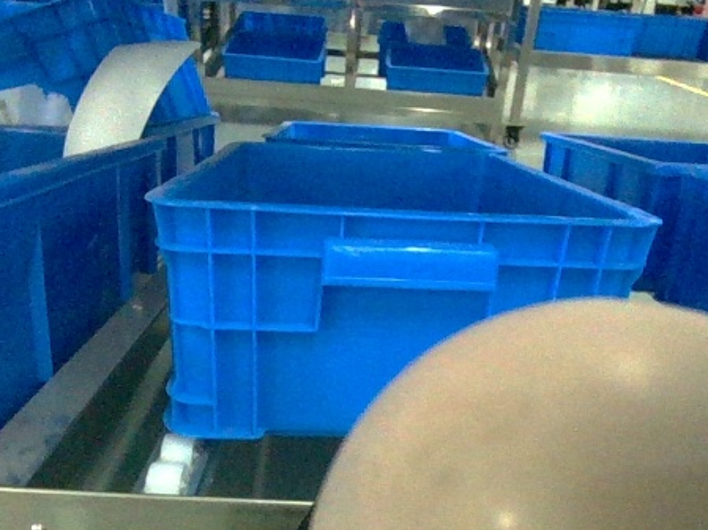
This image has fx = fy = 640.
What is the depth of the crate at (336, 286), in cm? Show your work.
Real size ~ 29.5 cm
Edges: (171, 293), (636, 276)
Size in pixels = sqrt((636 - 171)**2 + (293 - 276)**2) = 465 px
Distance from the camera = focal length * real size / size in pixels = 640 * 29.5 / 465 = 40.6 cm
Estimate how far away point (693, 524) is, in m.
0.06
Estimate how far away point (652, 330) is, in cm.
7.5
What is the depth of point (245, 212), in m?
0.37
